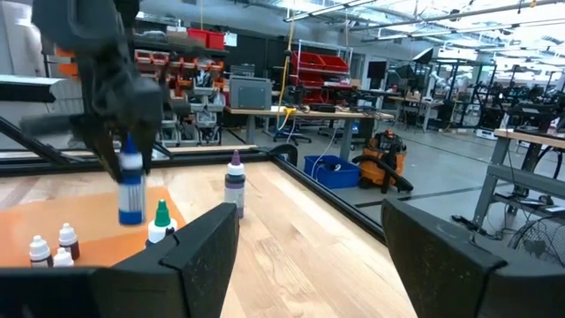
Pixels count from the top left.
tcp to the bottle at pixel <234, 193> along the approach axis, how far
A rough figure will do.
It's 34 cm.
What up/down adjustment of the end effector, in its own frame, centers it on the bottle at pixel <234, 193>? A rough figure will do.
You'd move 17 cm down.
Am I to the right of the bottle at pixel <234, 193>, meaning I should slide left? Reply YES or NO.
YES.
